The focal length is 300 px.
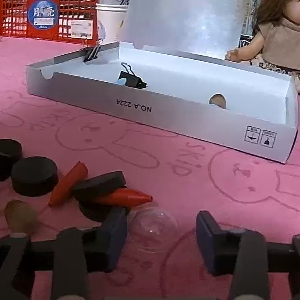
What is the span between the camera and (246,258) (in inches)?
2.97

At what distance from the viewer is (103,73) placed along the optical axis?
1.429 feet

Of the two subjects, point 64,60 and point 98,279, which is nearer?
point 98,279

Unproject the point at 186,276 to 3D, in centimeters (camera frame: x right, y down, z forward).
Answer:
(1.8, 6.6, 15.0)

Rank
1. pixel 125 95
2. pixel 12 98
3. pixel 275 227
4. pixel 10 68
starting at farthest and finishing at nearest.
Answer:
pixel 10 68 > pixel 12 98 > pixel 125 95 > pixel 275 227

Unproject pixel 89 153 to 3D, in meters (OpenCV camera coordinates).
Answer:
(-0.050, 0.003, 0.246)

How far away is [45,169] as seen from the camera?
7.95 inches

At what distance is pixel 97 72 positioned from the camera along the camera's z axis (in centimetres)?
44.4

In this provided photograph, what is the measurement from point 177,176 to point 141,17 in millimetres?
430

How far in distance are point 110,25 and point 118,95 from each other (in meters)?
0.337

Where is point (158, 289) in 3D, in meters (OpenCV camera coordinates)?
(0.004, 0.070, 0.141)

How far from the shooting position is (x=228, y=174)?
0.238 m

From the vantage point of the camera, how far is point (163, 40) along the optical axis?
0.554 metres

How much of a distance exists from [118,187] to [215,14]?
0.464m

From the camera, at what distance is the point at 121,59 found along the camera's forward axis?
20.65 inches

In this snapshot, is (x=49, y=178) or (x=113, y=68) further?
(x=113, y=68)

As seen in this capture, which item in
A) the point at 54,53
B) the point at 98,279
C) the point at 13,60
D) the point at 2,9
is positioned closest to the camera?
the point at 98,279

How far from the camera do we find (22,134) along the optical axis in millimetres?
265

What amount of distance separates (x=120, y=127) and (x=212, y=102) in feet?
0.389

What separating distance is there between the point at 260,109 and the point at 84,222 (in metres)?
0.284

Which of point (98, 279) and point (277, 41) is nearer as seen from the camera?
point (98, 279)

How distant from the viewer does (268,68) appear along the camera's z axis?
1.655 ft

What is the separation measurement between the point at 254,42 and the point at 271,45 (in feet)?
0.104
